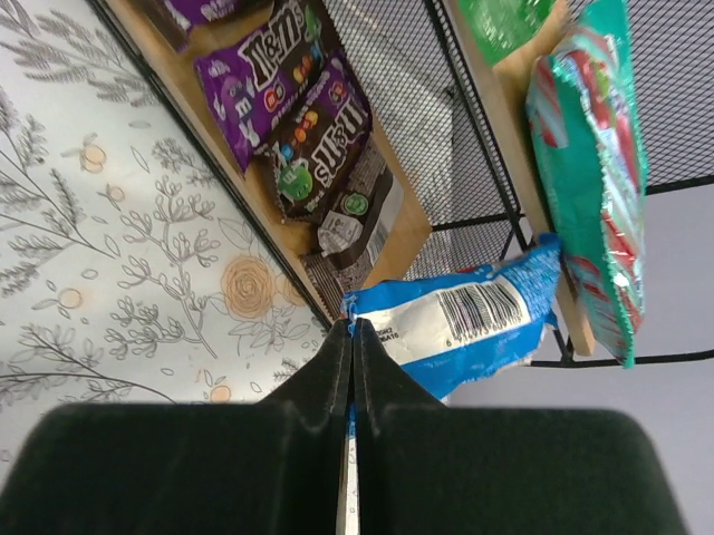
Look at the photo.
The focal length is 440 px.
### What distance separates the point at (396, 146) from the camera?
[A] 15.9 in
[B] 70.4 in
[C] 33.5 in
A

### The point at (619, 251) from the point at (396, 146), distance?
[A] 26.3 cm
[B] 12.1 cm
A

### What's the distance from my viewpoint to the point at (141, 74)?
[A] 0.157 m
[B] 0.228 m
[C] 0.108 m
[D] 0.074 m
B

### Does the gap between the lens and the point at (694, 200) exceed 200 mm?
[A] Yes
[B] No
A

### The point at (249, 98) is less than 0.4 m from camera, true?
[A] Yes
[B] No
A

